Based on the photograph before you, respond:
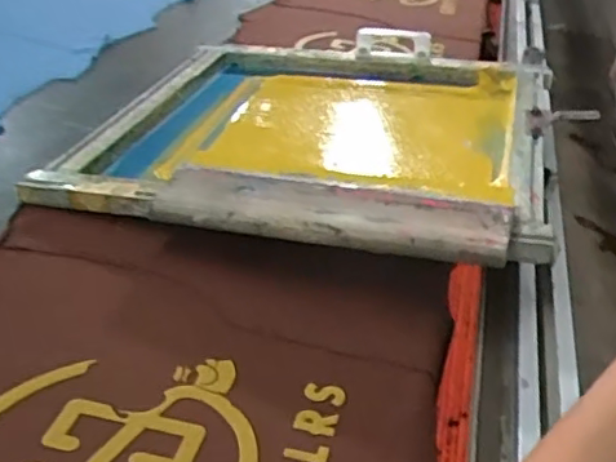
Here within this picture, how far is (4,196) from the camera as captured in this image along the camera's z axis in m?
0.858

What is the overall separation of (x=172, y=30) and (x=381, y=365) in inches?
35.99

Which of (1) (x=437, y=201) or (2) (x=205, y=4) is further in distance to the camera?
(2) (x=205, y=4)

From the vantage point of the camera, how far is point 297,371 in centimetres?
64.2

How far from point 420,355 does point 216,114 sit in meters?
0.523

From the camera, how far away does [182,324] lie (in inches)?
26.60

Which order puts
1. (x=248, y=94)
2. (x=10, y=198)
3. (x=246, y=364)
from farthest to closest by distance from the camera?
(x=248, y=94), (x=10, y=198), (x=246, y=364)

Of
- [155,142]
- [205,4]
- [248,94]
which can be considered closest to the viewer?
[155,142]

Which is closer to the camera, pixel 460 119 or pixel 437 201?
pixel 437 201

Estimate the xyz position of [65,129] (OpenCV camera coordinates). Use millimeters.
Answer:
(-317, -133, 995)

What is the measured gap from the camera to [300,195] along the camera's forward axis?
29.32 inches

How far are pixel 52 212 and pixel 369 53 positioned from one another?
0.600 metres

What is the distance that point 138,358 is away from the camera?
66.0 cm

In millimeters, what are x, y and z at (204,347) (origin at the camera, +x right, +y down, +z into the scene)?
(-91, 103, 661)

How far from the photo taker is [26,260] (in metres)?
0.750

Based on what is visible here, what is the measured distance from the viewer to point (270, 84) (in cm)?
114.0

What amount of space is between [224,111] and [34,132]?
24.9cm

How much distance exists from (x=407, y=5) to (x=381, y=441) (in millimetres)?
1412

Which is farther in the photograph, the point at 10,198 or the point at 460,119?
the point at 460,119

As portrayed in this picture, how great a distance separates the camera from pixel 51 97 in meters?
1.059

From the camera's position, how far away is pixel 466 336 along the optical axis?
1.175 metres

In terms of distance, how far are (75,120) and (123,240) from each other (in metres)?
0.297

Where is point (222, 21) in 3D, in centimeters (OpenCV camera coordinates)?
(-16.5, -40.7, 145.7)
